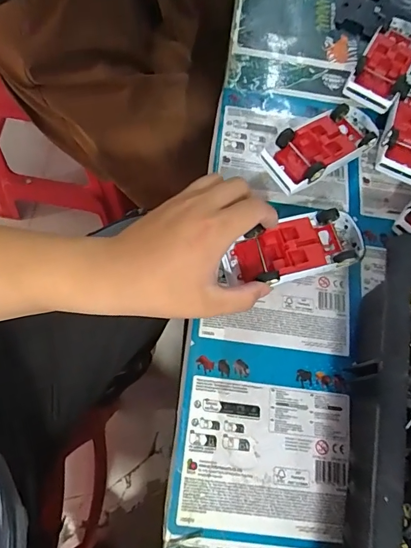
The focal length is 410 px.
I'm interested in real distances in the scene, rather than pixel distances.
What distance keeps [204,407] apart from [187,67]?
669 mm

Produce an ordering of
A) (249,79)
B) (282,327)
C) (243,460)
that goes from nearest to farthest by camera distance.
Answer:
(243,460) < (282,327) < (249,79)

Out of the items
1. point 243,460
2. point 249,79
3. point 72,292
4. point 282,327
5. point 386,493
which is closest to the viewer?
point 386,493

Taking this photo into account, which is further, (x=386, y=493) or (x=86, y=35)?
(x=86, y=35)

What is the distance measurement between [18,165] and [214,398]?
99.5 cm

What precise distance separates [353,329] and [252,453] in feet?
0.457

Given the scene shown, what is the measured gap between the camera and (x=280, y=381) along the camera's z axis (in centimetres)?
34.9

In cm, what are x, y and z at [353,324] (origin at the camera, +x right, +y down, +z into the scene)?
(13.4, 4.6, 37.1)

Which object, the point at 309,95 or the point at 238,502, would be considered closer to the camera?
the point at 238,502

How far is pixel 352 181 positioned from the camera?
0.422 metres

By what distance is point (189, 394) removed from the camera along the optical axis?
339mm

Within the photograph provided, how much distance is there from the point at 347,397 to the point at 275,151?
9.42 inches

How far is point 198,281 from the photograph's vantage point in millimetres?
292

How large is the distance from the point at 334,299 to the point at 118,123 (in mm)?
442

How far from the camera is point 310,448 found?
334 millimetres

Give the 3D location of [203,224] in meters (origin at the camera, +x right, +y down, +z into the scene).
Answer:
(-0.001, -0.035, 0.290)

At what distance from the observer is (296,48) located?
0.473 m

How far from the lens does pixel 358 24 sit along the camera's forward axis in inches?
19.14

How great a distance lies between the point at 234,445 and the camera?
0.329m

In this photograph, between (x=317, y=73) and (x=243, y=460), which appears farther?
(x=317, y=73)

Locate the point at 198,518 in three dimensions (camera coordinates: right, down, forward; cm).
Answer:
(-0.5, 18.4, 31.0)

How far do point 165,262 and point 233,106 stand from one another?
0.793 feet

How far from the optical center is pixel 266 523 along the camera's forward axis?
0.315 m
